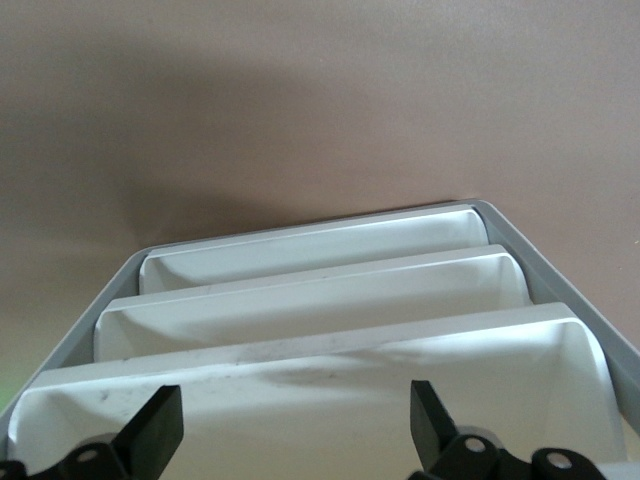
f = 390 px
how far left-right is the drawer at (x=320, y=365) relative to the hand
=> right by 0.9 cm
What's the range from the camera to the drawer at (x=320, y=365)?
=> approximately 17.1 cm
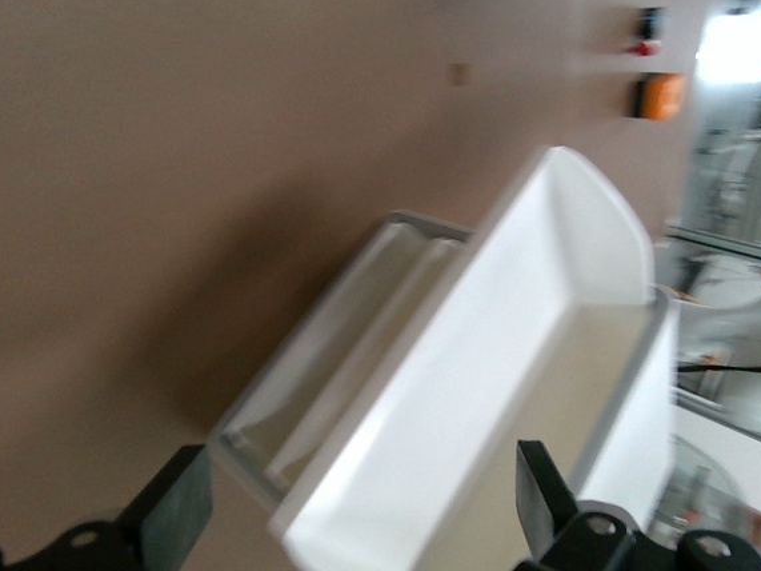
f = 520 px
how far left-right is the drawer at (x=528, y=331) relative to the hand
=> right by 10.8 cm
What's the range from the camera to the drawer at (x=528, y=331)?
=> approximately 39.0 cm
